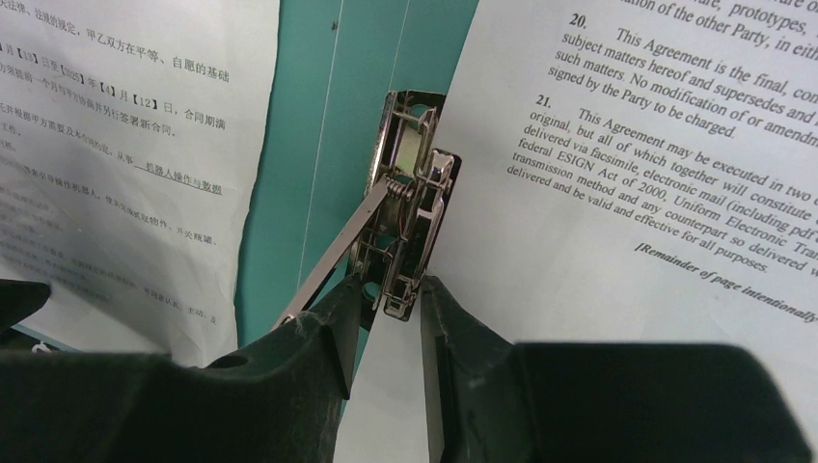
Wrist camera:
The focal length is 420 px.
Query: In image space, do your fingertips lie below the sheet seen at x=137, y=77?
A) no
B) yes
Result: B
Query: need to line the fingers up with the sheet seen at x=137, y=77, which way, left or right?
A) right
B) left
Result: B
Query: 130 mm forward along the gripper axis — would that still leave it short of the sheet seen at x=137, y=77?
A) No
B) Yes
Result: A
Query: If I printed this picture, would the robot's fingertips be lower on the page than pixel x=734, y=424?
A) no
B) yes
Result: A
